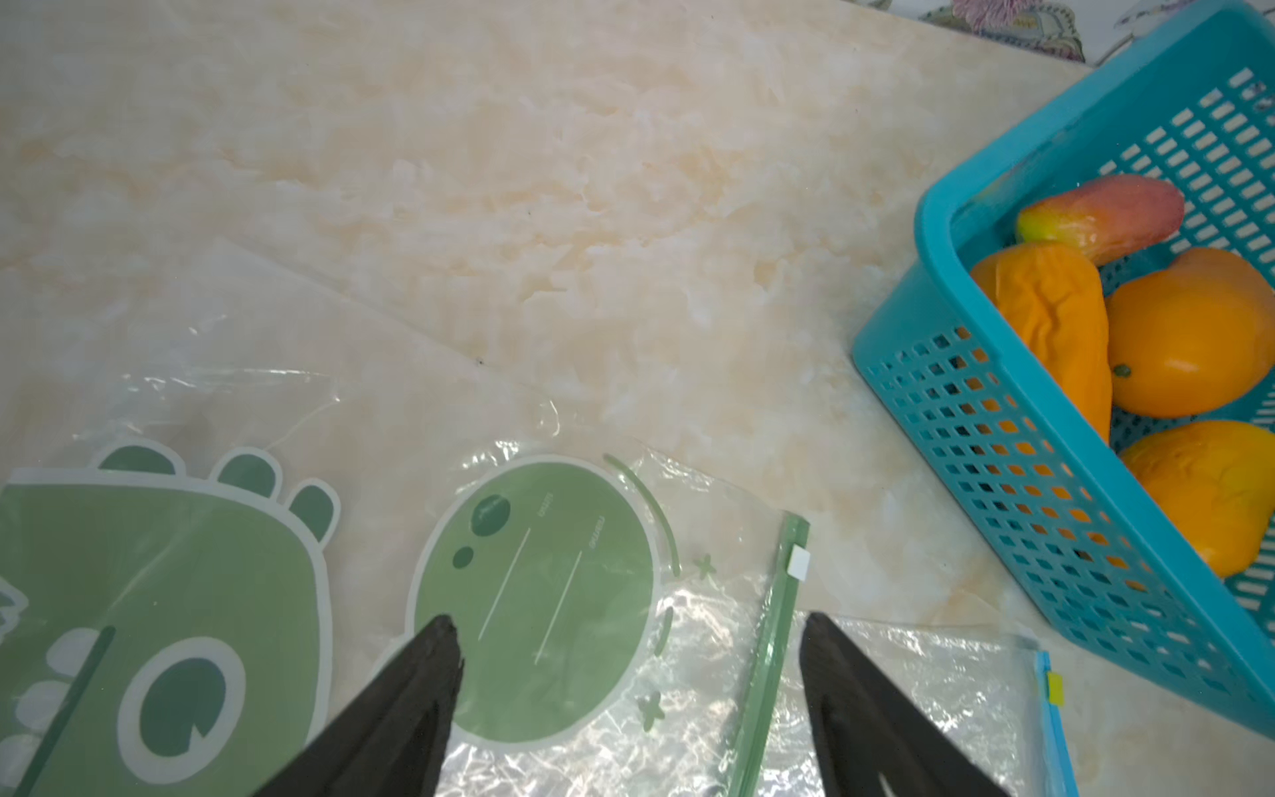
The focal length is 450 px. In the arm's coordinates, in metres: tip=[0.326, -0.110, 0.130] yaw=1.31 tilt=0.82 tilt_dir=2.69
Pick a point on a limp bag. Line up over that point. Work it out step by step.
Limp bag: at (303, 485)
Where the gripper would land: (580, 594)
Error right in the picture ≈ -0.124 m
Error up in the picture ≈ 0.042 m
Picture right, in the arm's axes = (cos(yaw), sin(yaw)) = (cos(1.31), sin(1.31)) = (0.258, 0.966)
Picture up, in the arm's axes = (-sin(yaw), cos(yaw)) = (-0.966, 0.258)
Move = error right * picture right + error up * picture up = -0.124 * (0.258, 0.966) + 0.042 * (-0.966, 0.258) = (-0.073, -0.109) m
Target = tip + move = (0.326, -0.110) + (-0.073, -0.109) = (0.253, -0.219) m
Length of the move = sqrt((-0.073)^2 + (-0.109)^2) = 0.131 m
Lined up already (within 0.02 m)? 0.131 >= 0.02, so no
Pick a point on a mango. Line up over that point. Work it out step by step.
Mango: at (1122, 211)
Where the gripper would land: (580, 594)
Error right in the picture ≈ 0.335 m
Error up in the picture ≈ 0.210 m
Picture right, in the arm's axes = (cos(yaw), sin(yaw)) = (cos(1.31), sin(1.31)) = (0.258, 0.966)
Picture up, in the arm's axes = (-sin(yaw), cos(yaw)) = (-0.966, 0.258)
Move = error right * picture right + error up * picture up = 0.335 * (0.258, 0.966) + 0.210 * (-0.966, 0.258) = (-0.116, 0.378) m
Target = tip + move = (0.326, -0.110) + (-0.116, 0.378) = (0.210, 0.268) m
Length of the move = sqrt((-0.116)^2 + 0.378^2) = 0.395 m
Lined up already (within 0.02 m)? 0.395 >= 0.02, so no
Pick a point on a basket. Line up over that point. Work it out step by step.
Basket: at (1086, 576)
Where the gripper would land: (580, 594)
Error right in the picture ≈ 0.222 m
Error up in the picture ≈ 0.006 m
Picture right, in the arm's axes = (cos(yaw), sin(yaw)) = (cos(1.31), sin(1.31)) = (0.258, 0.966)
Picture up, in the arm's axes = (-sin(yaw), cos(yaw)) = (-0.966, 0.258)
Move = error right * picture right + error up * picture up = 0.222 * (0.258, 0.966) + 0.006 * (-0.966, 0.258) = (0.051, 0.216) m
Target = tip + move = (0.326, -0.110) + (0.051, 0.216) = (0.377, 0.106) m
Length of the move = sqrt(0.051^2 + 0.216^2) = 0.222 m
Lined up already (within 0.02 m)? 0.222 >= 0.02, so no
